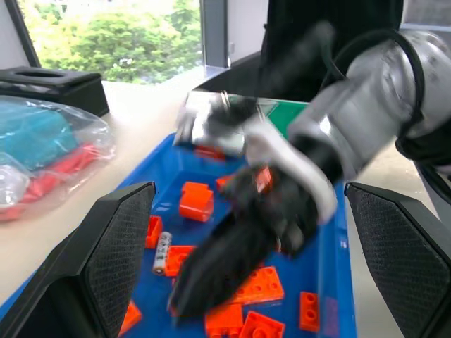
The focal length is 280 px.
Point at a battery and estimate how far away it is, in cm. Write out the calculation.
Position in the image: (165, 239)
Edges: (157, 274), (166, 232)
Size in pixels = sqrt((166 - 157)^2 + (274 - 232)^2) = 43 px
True size ≈ 4.3 cm
Distance = focal length * true size / size in pixels = 280 * 4.3 / 43 = 28.0 cm
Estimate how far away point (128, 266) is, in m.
0.076
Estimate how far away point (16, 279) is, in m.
0.265
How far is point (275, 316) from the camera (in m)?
0.226
